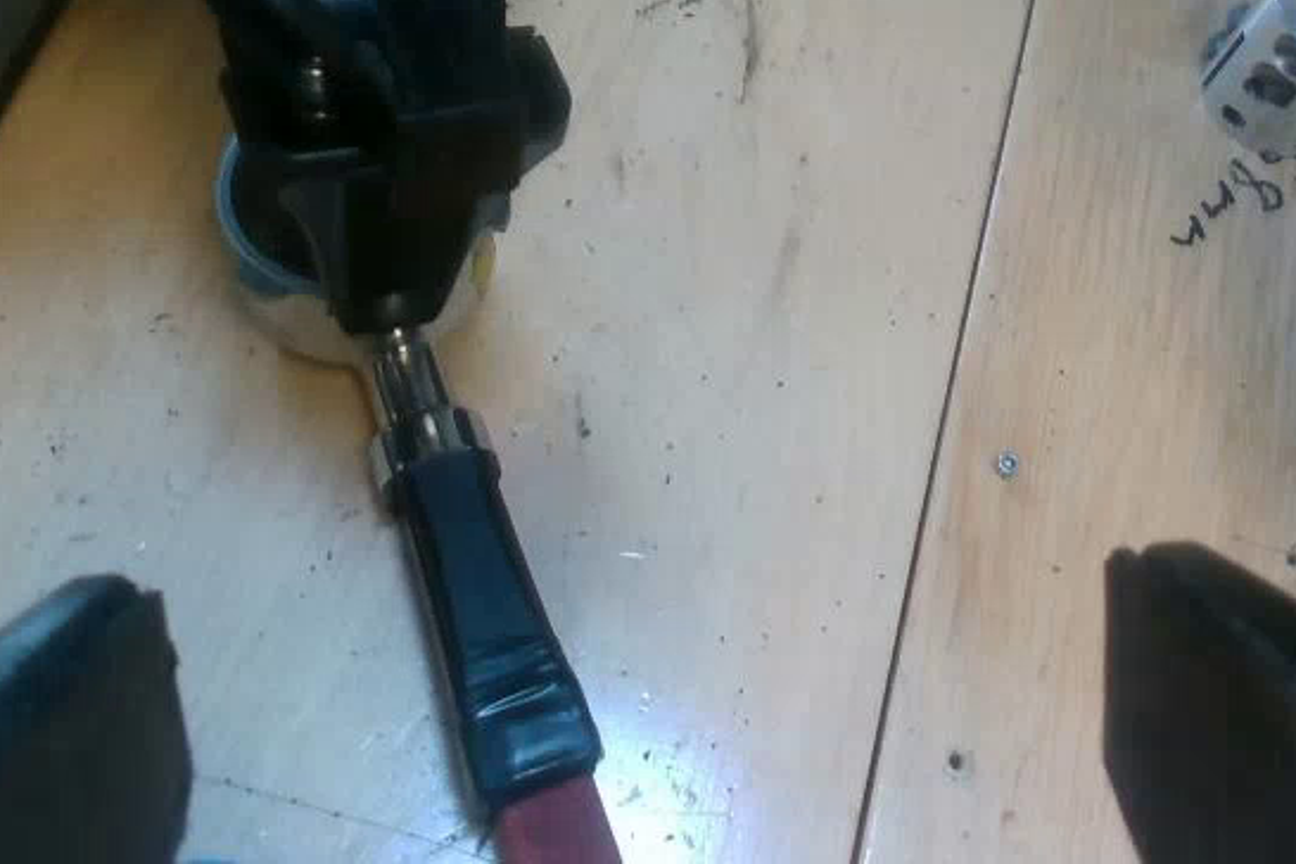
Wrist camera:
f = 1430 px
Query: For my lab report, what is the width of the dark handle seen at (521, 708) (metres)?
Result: Around 0.021 metres
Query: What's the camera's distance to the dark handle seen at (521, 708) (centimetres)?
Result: Around 28.4 centimetres
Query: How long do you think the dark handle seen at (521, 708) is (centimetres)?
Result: Around 7.1 centimetres
